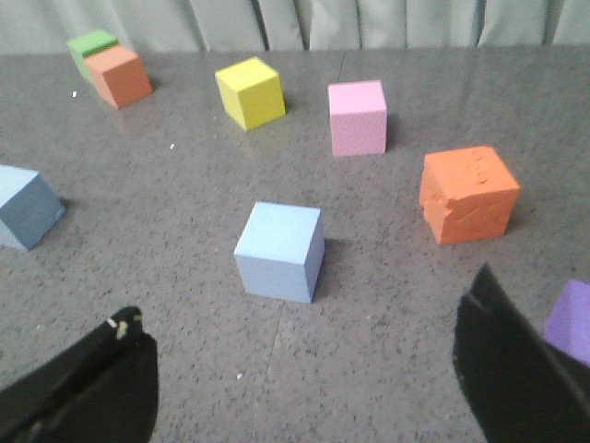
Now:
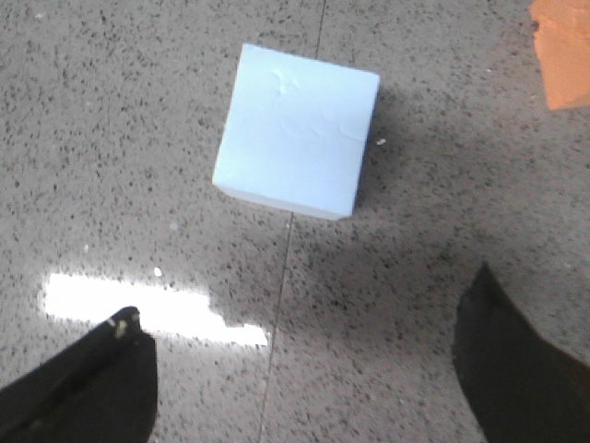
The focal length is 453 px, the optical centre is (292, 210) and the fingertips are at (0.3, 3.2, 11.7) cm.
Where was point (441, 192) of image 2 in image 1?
[376, 287]
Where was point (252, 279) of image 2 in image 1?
[255, 338]
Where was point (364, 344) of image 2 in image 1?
[328, 377]
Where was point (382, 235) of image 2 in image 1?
[340, 311]
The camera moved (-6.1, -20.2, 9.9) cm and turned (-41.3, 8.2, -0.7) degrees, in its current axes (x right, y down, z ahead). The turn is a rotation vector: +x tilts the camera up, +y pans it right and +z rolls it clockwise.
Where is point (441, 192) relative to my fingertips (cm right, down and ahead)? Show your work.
Match in image 1: (376, 287)
Lens distortion: small
With the camera's turn undone = (376, 287) rotated by (41.3, -8.2, 0.7) degrees = (316, -67)
Disparity in y = -67 - 192 = -259 px
Pixels from centre = -67 - 210 = -277 px
Depth = (focal length × move down - pixels from centre × move ahead) / disparity = (453 × (-20.2) - (-277) × 9.9) / (-259) = (-9150.6 - (-2742.3)) / (-259) = -6408.3 / (-259) = 24.7 cm
Right of the camera = (x - centre x) × depth / focal length = (441 - 292) × 24.7 / 453 = 8.1 cm
Down from the camera = (y - centre y) × depth / focal length = (192 - 210) × 24.7 / 453 = -1.0 cm
From the fingertips = (right, down, depth) - fingertips = (8.1, -1.0, 24.7) - (0.3, 3.2, 11.7) = (7.8, -4.2, 13.0) cm
Between the fingers? no
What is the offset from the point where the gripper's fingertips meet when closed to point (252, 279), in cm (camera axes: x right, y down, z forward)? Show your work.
Match in image 1: (255, 338)
Lens distortion: small
With the camera's turn undone = (255, 338) rotated by (41.3, -8.2, 0.7) degrees = (181, -9)
Disparity in y = -9 - 279 = -288 px
Pixels from centre = -9 - 210 = -219 px
Depth = (focal length × move down - pixels from centre × move ahead) / disparity = (453 × (-20.2) - (-219) × 9.9) / (-288) = (-9150.6 - (-2168.1)) / (-288) = -6982.5 / (-288) = 24.2 cm
Right of the camera = (x - centre x) × depth / focal length = (252 - 292) × 24.2 / 453 = -2.1 cm
Down from the camera = (y - centre y) × depth / focal length = (279 - 210) × 24.2 / 453 = 3.7 cm
From the fingertips = (right, down, depth) - fingertips = (-2.1, 3.7, 24.2) - (0.3, 3.2, 11.7) = (-2.4, 0.5, 12.5) cm
Between the fingers? no
